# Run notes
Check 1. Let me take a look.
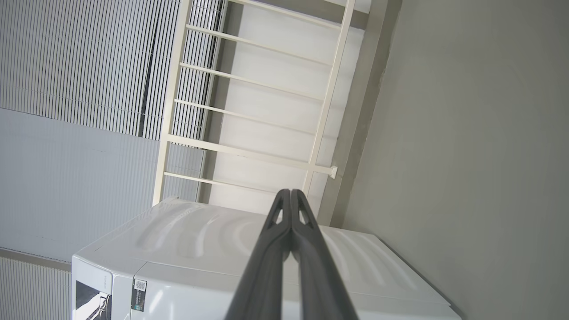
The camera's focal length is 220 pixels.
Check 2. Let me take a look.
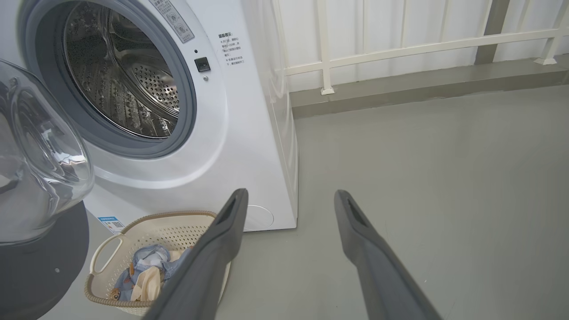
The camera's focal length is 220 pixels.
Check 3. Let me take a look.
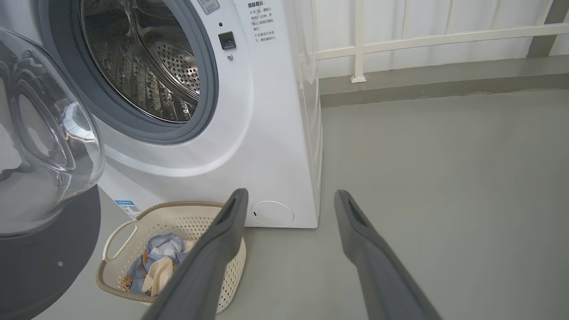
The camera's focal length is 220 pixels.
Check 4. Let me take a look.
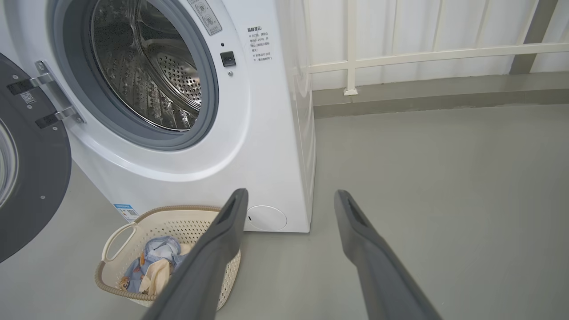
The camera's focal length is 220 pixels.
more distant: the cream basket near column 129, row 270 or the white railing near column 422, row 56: white railing
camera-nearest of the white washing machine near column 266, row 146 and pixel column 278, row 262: white washing machine near column 266, row 146
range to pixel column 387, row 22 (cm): 98.5
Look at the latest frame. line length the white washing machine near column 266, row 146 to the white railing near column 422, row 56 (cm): 101.3
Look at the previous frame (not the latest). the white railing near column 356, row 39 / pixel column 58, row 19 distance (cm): 101.4
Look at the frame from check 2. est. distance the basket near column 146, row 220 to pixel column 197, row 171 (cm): 22.3
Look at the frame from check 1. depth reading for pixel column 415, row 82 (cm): 82.5
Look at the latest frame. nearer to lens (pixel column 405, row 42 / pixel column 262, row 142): pixel column 262, row 142
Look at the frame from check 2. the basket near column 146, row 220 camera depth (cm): 58.0
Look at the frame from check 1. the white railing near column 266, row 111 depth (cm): 120.0
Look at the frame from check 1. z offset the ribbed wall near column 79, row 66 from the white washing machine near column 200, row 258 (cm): 63.3
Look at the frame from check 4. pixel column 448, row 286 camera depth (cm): 43.4
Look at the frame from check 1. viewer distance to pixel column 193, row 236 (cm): 54.3
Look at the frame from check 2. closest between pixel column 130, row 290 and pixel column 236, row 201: pixel column 236, row 201
